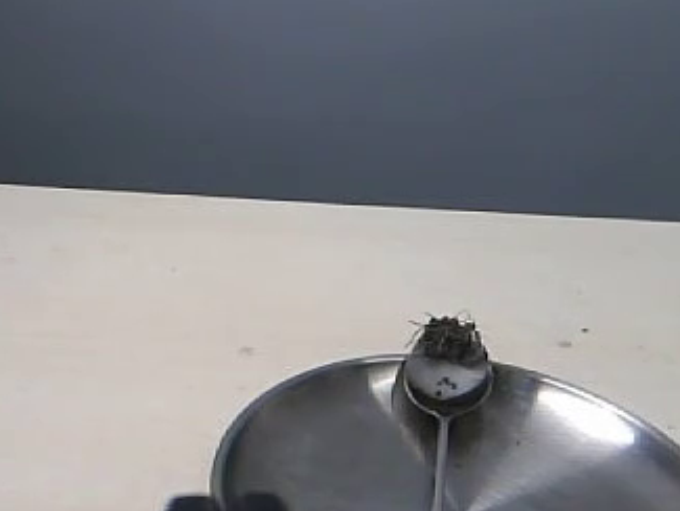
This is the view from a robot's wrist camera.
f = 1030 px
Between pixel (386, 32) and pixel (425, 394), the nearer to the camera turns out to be pixel (425, 394).
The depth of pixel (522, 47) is 96.6 cm.
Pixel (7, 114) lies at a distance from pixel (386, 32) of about 37.6 cm.
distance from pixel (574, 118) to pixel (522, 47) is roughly 8.5 cm
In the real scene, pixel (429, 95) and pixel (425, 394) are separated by 57.0 cm, point to point.
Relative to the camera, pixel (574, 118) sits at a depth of 99.4 cm.
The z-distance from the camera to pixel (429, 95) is 98.5 cm.
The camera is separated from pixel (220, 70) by 97.4 cm.
